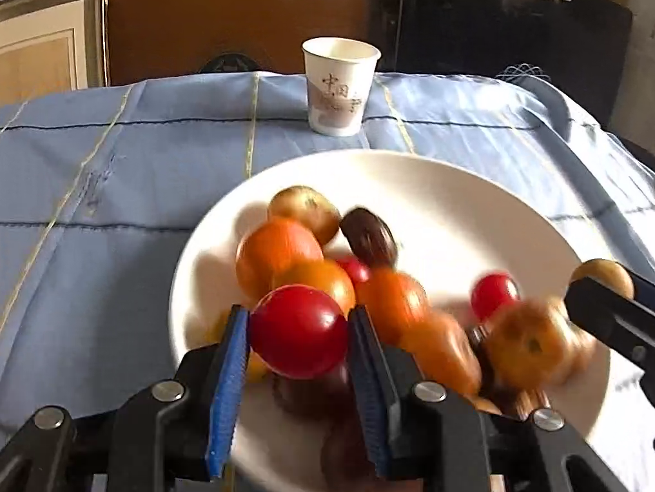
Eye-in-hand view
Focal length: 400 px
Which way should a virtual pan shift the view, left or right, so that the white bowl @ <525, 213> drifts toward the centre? right
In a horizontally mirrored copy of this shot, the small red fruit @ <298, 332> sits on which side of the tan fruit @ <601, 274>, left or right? right
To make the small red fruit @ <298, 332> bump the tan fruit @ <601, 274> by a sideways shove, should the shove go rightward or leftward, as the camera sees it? rightward
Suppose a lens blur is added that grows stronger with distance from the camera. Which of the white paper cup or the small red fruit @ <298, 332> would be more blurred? the white paper cup
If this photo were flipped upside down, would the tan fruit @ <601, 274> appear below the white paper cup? no
